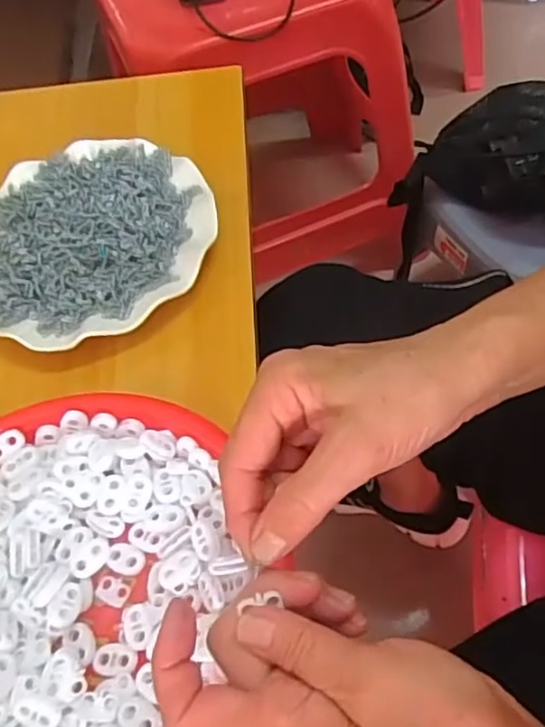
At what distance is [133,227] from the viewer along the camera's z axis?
0.48 m

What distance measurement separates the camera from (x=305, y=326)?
49.6 cm

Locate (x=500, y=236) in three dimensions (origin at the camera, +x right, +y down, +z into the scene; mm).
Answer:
(261, -145, 686)

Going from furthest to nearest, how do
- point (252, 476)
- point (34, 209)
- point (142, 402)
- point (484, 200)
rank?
1. point (484, 200)
2. point (34, 209)
3. point (142, 402)
4. point (252, 476)

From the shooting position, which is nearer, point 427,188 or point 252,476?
point 252,476

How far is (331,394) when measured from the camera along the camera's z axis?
0.26 m

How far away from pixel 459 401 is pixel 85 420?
235 mm

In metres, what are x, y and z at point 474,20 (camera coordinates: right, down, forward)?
(0.379, -0.635, 1.113)

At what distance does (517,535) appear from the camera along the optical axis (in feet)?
1.74

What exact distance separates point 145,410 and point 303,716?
21.0 centimetres

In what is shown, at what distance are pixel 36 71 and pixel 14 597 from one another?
5.312 ft

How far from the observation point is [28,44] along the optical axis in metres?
1.60

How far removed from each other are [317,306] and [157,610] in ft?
0.81

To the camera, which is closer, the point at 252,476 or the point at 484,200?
the point at 252,476

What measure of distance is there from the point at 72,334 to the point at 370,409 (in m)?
0.25

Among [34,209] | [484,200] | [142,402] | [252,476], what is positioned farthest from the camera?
[484,200]

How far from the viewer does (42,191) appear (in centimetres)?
50.9

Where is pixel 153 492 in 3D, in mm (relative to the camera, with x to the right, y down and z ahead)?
(-63, 72, 380)

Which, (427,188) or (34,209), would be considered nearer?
(34,209)

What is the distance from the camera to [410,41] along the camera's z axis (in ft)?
3.93

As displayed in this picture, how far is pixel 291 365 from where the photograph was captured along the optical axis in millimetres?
273

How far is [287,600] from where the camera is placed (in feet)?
0.87

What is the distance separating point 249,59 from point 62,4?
1056 millimetres
